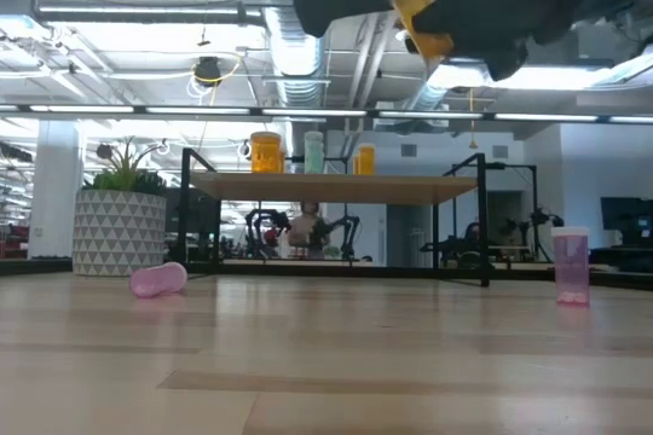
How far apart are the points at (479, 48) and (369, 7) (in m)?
0.094
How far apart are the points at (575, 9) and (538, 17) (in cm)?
2.7
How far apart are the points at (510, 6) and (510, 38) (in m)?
0.098
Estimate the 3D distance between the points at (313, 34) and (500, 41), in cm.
16.9
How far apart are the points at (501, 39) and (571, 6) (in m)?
0.050
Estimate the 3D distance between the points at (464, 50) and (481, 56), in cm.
1.5
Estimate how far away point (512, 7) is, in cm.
23.9
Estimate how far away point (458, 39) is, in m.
0.292
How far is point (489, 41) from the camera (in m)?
0.290
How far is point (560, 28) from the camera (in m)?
0.270
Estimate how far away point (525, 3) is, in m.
0.236
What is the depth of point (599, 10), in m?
0.258
